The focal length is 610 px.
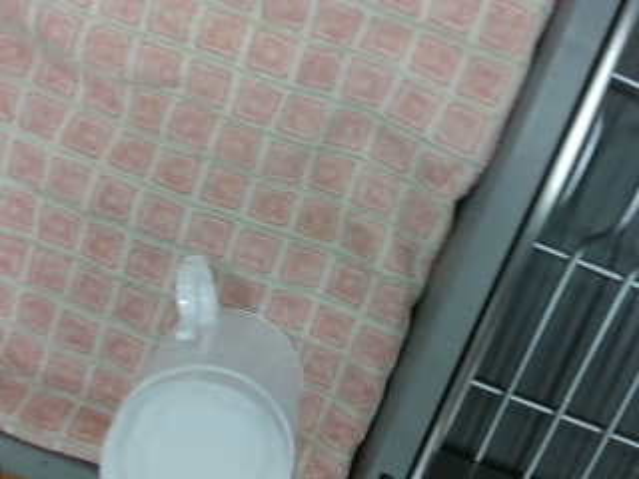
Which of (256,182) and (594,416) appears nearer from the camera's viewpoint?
(256,182)

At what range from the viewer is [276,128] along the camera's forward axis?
26.7 centimetres

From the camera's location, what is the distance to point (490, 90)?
0.825ft

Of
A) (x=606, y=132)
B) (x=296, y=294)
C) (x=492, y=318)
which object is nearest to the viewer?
(x=492, y=318)

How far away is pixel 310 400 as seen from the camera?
0.956ft

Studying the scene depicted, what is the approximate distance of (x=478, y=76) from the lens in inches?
9.96

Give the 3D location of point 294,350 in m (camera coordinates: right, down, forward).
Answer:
(-0.017, 0.053, 0.288)

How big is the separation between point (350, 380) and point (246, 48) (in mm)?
156

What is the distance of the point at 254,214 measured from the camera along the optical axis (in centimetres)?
27.7

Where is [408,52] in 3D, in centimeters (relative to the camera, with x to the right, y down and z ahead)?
(3.3, -7.8, 25.7)

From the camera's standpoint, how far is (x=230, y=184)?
0.28 metres

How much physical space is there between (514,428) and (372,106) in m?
0.21

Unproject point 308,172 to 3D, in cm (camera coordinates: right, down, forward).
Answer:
(-1.0, -3.0, 27.5)

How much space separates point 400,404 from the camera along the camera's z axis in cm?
26.6

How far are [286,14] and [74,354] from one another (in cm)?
18.3

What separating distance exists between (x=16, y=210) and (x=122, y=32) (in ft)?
0.31

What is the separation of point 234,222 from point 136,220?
1.71 inches

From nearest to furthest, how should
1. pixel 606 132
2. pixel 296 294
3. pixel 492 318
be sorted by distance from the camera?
pixel 492 318 < pixel 296 294 < pixel 606 132

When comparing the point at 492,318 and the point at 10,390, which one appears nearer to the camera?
the point at 492,318

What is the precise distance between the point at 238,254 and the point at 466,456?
184 millimetres

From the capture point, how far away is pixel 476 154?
25.5 centimetres

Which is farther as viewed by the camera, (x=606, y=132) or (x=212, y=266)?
(x=606, y=132)

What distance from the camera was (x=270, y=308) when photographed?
0.935 feet
